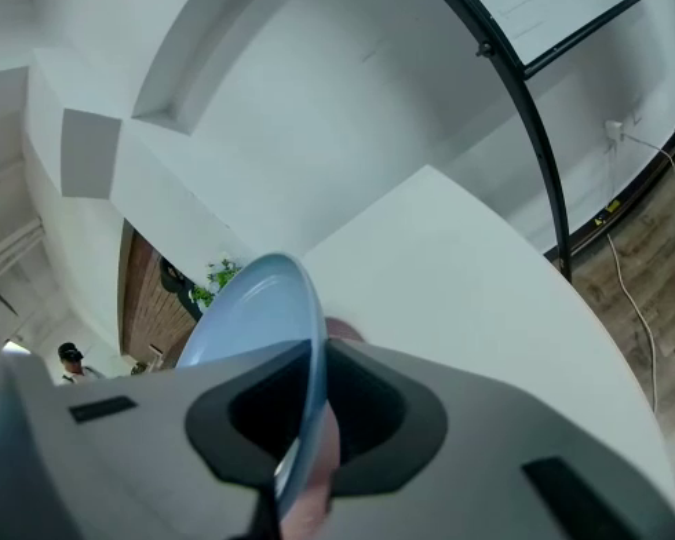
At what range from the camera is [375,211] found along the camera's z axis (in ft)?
1.435

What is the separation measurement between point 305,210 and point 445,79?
0.594 m

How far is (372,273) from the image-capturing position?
299mm

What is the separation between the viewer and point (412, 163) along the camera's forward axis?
554 mm

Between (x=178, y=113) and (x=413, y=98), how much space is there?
792 mm

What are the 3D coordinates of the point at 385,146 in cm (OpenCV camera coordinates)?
(14.2, -35.4, 53.5)

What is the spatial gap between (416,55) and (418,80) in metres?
0.069

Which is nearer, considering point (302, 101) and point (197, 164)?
point (302, 101)

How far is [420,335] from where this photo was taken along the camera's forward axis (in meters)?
0.182

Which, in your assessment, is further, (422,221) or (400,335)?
(422,221)

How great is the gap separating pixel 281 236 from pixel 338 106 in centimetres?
47.2

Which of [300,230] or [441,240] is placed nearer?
[441,240]

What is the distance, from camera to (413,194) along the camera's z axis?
0.360 metres

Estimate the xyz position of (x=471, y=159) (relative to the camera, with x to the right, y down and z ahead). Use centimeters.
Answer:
(41.2, -32.3, 51.7)

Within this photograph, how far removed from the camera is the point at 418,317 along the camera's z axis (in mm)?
197

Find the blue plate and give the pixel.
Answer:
(250,323)

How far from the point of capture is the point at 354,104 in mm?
467

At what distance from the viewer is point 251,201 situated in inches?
27.12
